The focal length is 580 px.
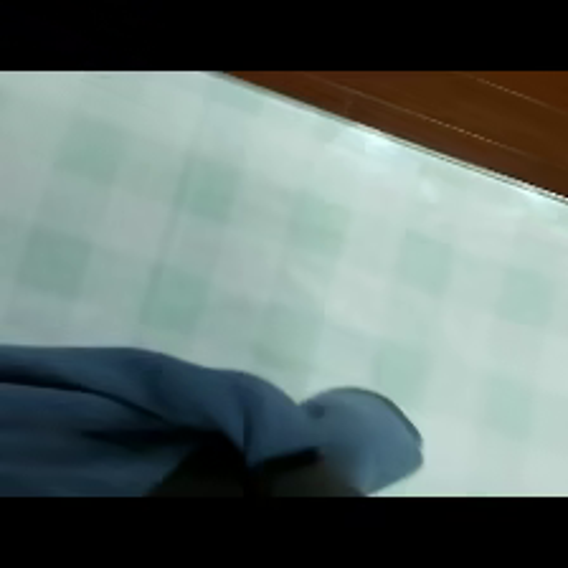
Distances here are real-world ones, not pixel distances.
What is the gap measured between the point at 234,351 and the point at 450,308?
155mm

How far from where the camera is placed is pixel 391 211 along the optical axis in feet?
1.352

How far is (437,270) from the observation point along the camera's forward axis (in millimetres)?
409

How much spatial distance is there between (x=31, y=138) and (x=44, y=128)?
0.011 m

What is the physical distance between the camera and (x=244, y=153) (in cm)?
40.4

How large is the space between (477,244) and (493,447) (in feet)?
0.466

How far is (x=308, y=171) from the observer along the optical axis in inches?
16.09

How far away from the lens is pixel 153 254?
383 mm

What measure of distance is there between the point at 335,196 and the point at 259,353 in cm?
12.5

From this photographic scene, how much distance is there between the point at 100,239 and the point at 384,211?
197 millimetres

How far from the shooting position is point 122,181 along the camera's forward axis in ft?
1.274

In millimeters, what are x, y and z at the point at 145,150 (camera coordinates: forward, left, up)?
(394, 68, 113)

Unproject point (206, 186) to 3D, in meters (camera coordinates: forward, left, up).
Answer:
(0.396, 0.027, 0.089)

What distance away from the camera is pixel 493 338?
1.331 ft

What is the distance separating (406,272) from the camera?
40.6cm

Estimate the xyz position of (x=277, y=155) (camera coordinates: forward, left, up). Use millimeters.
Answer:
(407, -22, 113)

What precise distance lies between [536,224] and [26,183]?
358mm

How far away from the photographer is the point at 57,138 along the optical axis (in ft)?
1.267
